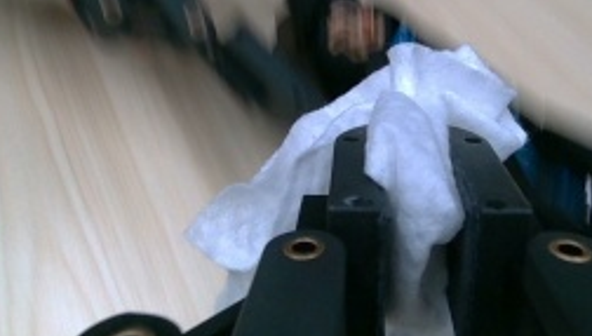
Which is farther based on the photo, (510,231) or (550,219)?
(550,219)

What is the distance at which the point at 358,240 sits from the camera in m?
0.072

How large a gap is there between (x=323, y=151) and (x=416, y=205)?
2.3 cm

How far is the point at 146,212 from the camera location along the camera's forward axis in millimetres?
188

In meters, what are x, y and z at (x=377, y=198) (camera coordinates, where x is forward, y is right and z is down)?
(0.073, 0.012, 0.004)

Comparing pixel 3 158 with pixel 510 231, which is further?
pixel 3 158

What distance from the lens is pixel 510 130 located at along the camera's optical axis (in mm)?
96

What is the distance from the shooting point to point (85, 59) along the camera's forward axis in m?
0.235

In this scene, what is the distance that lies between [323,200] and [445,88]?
33mm

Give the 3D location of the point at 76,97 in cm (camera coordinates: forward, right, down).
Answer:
(22.2, -9.0, -3.0)

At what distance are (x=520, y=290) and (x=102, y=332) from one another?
5.4 centimetres

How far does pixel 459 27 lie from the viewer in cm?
23.9

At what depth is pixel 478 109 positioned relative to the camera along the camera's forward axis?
0.094 meters

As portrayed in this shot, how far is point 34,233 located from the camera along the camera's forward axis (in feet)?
0.607

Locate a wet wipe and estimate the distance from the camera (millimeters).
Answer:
(412, 139), 82 millimeters

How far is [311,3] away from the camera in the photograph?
153 mm

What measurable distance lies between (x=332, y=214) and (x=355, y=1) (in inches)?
3.93

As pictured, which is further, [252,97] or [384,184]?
[252,97]
